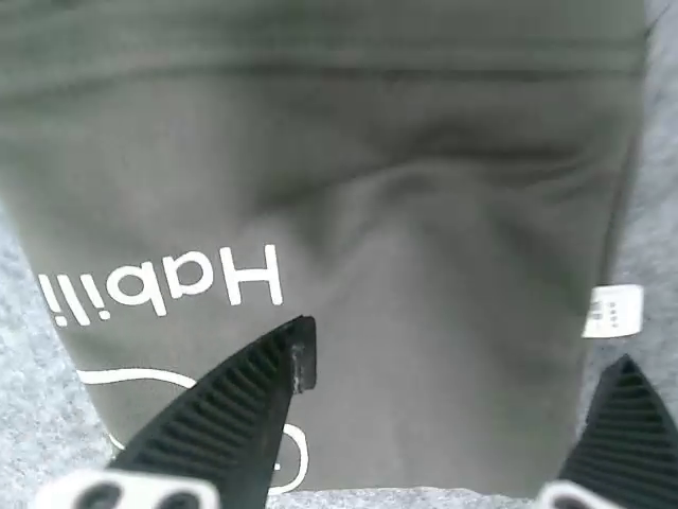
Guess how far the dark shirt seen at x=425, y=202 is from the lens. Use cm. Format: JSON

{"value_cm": 13.6}

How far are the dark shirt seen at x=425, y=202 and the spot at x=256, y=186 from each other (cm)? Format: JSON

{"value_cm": 4.8}

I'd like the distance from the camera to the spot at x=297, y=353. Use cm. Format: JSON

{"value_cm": 11.8}

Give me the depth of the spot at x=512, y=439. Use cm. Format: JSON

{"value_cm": 16.3}

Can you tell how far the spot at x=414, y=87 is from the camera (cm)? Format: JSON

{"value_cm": 12.5}

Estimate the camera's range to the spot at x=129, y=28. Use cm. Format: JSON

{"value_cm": 12.4}

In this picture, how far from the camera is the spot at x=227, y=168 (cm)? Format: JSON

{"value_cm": 13.6}

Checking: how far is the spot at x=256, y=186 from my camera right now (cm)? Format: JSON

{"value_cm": 13.7}

